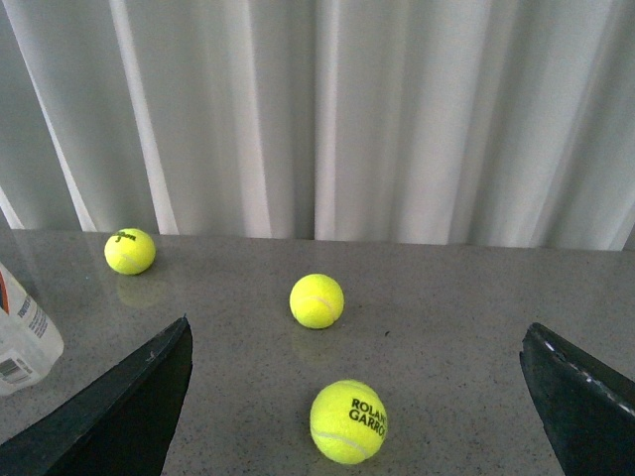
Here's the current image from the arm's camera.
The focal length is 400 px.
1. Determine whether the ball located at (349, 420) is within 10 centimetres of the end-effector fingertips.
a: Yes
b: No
b
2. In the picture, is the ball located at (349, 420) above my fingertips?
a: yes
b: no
b
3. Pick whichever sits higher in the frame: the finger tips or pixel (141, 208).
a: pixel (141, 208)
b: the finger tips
a
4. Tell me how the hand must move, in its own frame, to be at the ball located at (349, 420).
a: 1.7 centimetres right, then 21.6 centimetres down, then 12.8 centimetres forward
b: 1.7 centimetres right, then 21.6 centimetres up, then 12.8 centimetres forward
a
